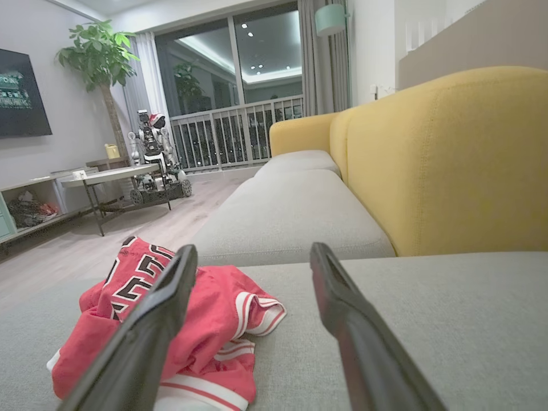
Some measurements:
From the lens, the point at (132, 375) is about 5.7 cm away.
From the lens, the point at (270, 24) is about 382.1 cm away.
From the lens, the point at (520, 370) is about 25.2 cm away.
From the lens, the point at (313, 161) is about 212.5 cm away.
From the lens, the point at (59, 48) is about 287.5 cm away.
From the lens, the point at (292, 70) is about 391.9 cm away.
